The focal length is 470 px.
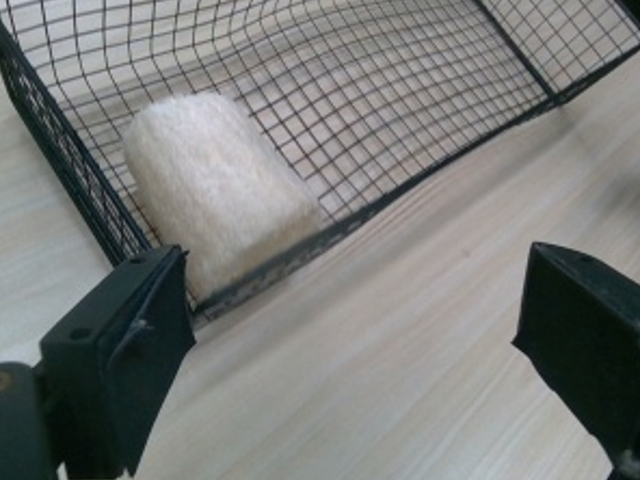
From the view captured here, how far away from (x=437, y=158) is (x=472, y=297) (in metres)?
0.096

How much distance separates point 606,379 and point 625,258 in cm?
33.6

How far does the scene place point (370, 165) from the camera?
29.7 centimetres

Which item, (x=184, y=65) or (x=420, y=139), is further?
(x=420, y=139)

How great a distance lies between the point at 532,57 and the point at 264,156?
0.320m

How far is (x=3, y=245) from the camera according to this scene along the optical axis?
0.661 ft

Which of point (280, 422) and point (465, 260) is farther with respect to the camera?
point (465, 260)

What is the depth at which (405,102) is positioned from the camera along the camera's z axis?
33.0 centimetres

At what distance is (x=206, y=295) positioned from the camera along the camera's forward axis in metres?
0.181

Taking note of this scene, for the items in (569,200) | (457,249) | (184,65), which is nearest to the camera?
(184,65)

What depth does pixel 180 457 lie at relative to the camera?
0.648 feet

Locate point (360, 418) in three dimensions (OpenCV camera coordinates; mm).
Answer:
(20, 89, 233)

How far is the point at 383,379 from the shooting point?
0.806 ft

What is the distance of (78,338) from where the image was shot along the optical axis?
0.218 feet

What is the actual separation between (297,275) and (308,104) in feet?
0.377

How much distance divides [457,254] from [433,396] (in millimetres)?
90

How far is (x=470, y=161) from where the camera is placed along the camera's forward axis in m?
0.330

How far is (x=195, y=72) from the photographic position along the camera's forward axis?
273 mm

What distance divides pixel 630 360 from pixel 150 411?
75 millimetres

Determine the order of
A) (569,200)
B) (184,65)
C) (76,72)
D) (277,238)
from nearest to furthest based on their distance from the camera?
1. (277,238)
2. (76,72)
3. (184,65)
4. (569,200)

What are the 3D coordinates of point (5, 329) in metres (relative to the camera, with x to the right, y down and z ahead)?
(-0.130, 0.037, 0.190)

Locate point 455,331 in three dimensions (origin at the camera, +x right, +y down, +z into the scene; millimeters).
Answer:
(78, 53, 273)

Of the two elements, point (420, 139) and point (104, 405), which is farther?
point (420, 139)
